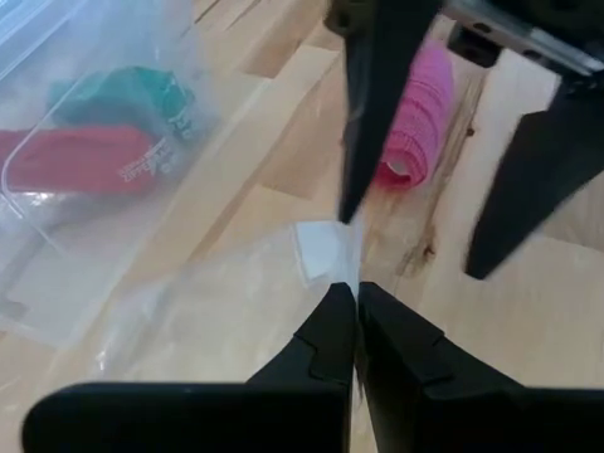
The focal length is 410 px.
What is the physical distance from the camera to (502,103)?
12.10 inches

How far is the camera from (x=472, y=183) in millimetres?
271

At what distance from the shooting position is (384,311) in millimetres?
84

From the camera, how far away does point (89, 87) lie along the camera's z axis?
0.902 feet

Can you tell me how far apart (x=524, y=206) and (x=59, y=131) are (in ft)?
0.894

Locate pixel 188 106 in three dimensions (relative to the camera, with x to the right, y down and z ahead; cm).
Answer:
(-8.8, -9.3, 31.5)

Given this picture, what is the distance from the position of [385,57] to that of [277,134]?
0.201 m

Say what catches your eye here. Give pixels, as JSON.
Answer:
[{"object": "small white label", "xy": [321, 252]}, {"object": "crumpled clear plastic wrapper", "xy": [214, 315]}]

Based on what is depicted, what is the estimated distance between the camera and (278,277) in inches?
9.85

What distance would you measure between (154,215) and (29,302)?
3.78 inches

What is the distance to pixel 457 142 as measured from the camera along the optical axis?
29.2 centimetres

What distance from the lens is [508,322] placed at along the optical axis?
0.711 feet

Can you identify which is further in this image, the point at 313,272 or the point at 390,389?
the point at 313,272

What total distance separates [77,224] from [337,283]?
25.8 centimetres

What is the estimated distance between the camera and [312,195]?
0.926ft

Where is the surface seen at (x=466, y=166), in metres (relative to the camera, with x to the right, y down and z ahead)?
(0.113, -0.041, 0.278)

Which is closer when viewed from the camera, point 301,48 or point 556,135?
point 556,135

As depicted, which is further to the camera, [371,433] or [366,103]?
[371,433]
